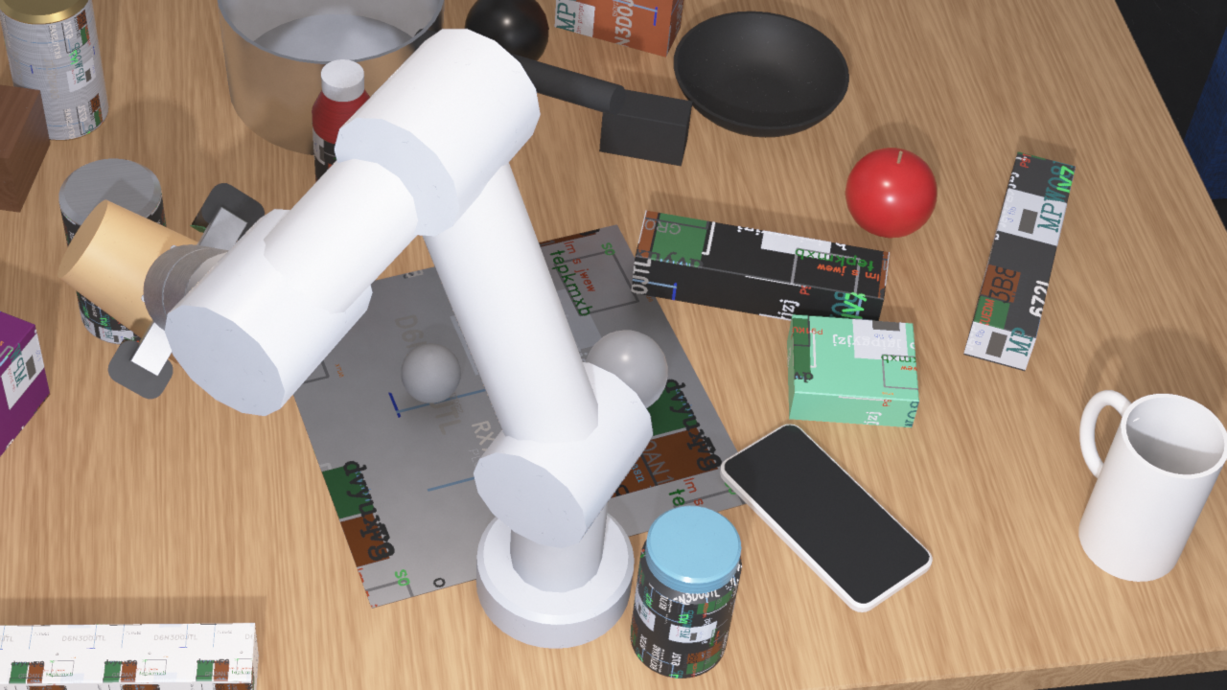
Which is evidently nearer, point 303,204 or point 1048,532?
point 303,204

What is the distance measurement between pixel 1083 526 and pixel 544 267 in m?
0.452

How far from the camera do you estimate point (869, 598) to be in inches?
51.79

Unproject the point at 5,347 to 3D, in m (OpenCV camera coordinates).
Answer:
(-0.391, 0.002, 1.320)

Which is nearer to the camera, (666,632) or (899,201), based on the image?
(666,632)

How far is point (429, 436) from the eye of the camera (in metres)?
1.388

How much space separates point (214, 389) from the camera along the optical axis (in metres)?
1.087

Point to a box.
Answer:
[648, 128]

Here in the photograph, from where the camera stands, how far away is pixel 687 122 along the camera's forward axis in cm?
155.2

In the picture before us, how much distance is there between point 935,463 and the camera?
140.4 centimetres

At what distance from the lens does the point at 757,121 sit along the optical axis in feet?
5.287

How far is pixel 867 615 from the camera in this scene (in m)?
1.318

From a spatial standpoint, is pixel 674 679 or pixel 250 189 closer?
pixel 674 679

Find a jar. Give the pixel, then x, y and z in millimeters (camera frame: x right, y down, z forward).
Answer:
(685, 591), at (42, 145, 1204)

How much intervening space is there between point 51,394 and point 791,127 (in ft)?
1.898

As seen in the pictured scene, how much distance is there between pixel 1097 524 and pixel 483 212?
0.501m

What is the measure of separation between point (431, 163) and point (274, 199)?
0.523 meters

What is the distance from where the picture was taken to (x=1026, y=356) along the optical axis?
4.765 feet

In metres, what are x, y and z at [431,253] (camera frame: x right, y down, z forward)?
(-0.097, -0.049, 1.102)
